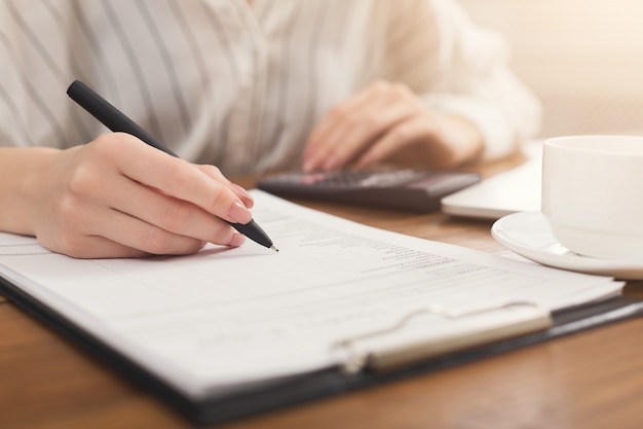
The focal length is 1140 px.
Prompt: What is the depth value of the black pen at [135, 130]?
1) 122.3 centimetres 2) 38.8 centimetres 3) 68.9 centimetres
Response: 3

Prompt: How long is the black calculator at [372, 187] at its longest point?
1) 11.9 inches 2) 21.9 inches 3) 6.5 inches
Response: 3

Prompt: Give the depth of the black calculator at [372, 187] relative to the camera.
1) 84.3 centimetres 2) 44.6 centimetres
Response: 1

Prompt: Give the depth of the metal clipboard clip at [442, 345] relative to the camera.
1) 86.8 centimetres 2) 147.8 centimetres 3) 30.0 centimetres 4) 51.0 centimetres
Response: 4

